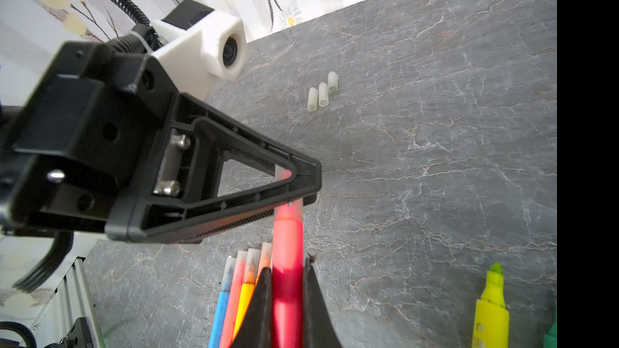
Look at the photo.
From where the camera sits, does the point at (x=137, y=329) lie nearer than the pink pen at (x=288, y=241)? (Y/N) N
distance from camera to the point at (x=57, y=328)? 39.8 cm from the camera.
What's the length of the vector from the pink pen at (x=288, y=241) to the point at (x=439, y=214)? Somewhere around 15.8 cm.
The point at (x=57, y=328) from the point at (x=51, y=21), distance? My estimate is 69.9 cm.
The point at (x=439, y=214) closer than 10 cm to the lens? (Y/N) N
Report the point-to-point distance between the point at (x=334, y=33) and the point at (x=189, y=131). My estimate is 39.9 cm.
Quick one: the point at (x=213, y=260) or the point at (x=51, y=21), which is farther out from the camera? The farther one is the point at (x=51, y=21).
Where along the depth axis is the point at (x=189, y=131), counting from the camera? Close to 9.3 cm.
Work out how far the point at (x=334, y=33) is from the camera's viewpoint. 38.7 cm, roughly.
